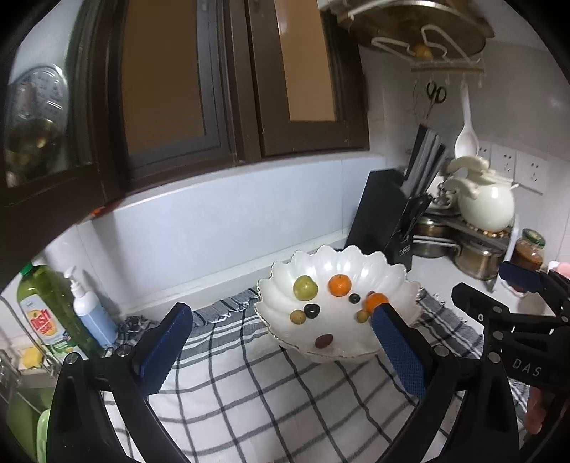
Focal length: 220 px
Input: Tell me the distance from the viewpoint to the surface at [111, 275]. [inches] Roughly is fine. Leave out the unit.
Output: 13
Input: Tell me the distance from the viewpoint to the surface at [152, 134]. [inches] Roughly is fine. Leave out the unit.
Output: 16
Input: Tell me the distance from the viewpoint to the surface at [364, 151]. [inches] Roughly is fine. Leave out the unit.
Output: 23
Input: Tell me the distance from the viewpoint to the surface at [263, 319]. [inches] Roughly is fine. Leave out the unit.
Output: 12
Input: Tell me the distance from the viewpoint to the surface at [466, 256]. [inches] Roughly is fine. Leave out the unit.
Output: 16
Input: Tell me the distance from the viewpoint to the surface at [214, 204]. [inches] Roughly is fine. Leave out the unit.
Output: 16
Input: Compute the norm of the vector from the surface at [241, 187] to the surface at [111, 275]. [inches] Roughly is fine. Leave out the unit.
Output: 13
